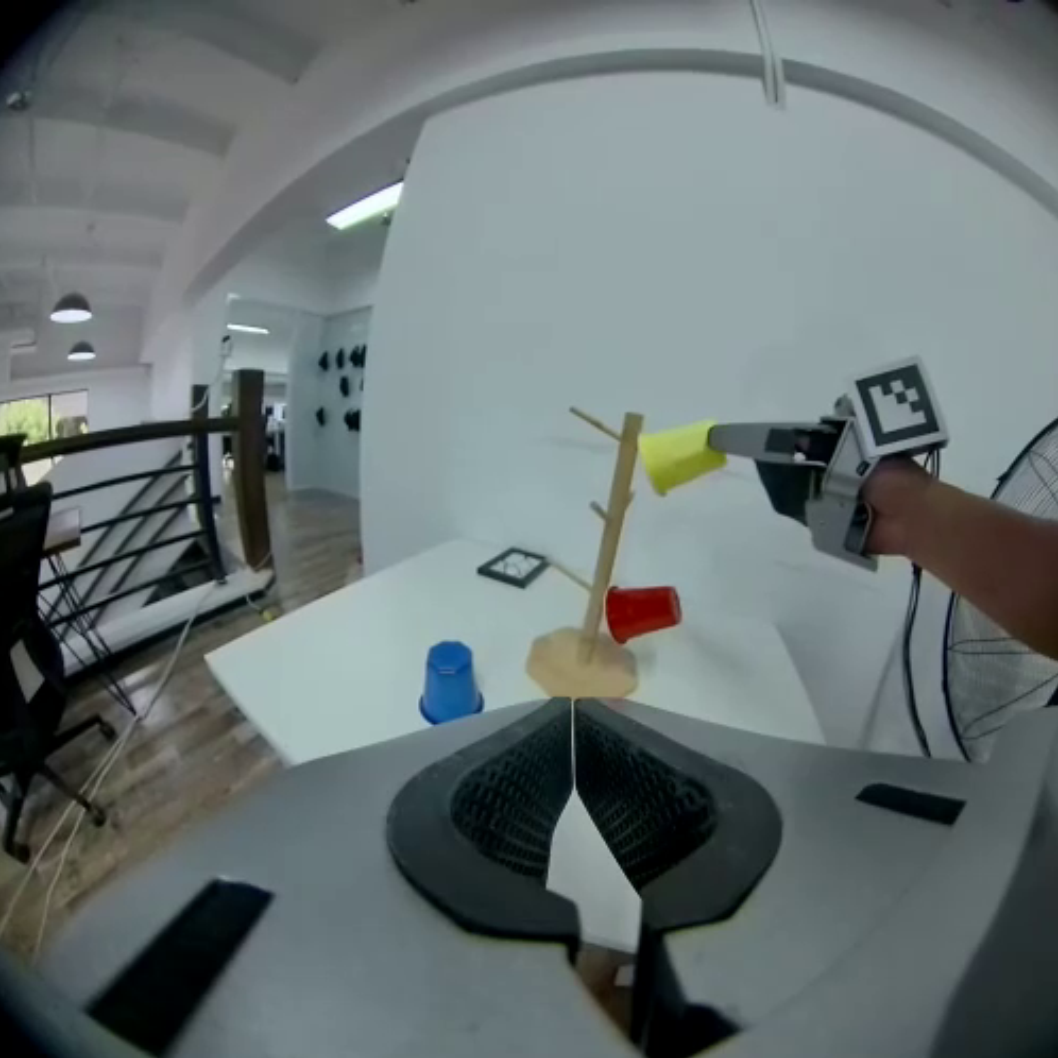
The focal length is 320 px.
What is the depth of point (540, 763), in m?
0.080
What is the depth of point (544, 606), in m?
0.582
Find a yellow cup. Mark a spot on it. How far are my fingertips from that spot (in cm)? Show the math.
Where the fingertips would meet: at (585, 690), depth ~ 11.0 cm
Yellow cup: at (676, 455), depth ~ 29.6 cm
Forward = object depth - fingertip depth = 29.6 - 11.0 = 18.6 cm
Right of the fingertips ~ 10.2 cm
Down from the fingertips ~ -13.8 cm
Total distance = sqrt(forward**2 + right**2 + down**2) = sqrt(18.6**2 + 10.2**2 + (-13.8)**2) = 25.3 cm
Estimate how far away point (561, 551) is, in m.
0.743
